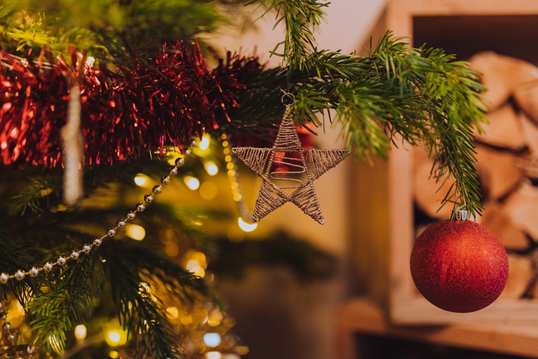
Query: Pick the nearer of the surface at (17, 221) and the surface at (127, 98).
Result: That's the surface at (127, 98).
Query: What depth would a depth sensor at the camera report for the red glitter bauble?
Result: About 12.8 inches.
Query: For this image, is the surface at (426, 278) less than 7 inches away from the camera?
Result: No.
